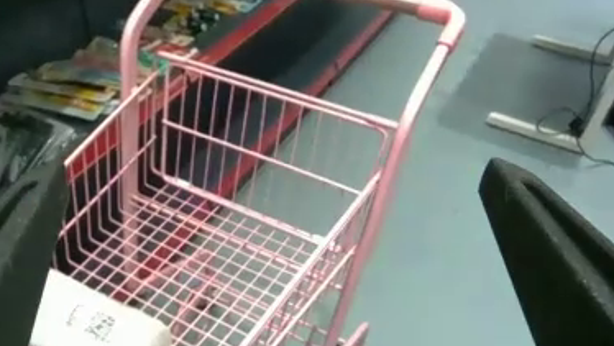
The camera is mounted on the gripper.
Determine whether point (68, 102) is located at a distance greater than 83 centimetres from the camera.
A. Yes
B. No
A

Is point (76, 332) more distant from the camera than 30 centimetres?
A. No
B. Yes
B

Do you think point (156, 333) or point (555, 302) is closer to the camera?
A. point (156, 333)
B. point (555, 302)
B

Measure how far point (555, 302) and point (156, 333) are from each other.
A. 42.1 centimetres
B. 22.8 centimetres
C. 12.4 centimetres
A

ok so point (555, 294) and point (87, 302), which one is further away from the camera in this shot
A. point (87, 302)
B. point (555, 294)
A

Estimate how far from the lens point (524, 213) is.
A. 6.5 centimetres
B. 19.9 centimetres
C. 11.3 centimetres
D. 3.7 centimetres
C

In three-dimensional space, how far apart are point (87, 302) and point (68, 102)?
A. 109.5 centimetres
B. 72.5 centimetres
B

